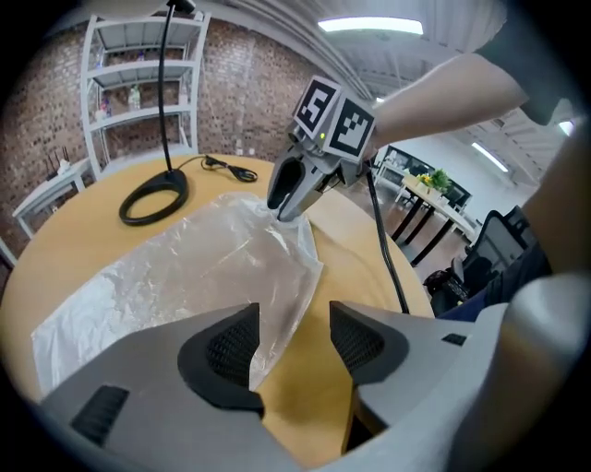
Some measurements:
Q: Which is further off, point column 224, row 126 or point column 272, row 113?
A: Point column 272, row 113
Q: Given point column 255, row 157 and point column 195, row 325, return the one farther from the camera.
A: Point column 255, row 157
Q: Can you tell how far point column 312, row 210 is from the camera in centimeters? No need to be exact.
A: About 29 centimeters
Q: Point column 195, row 347 vs point column 275, row 332: is the first one nearer the camera? (yes/no)
A: Yes
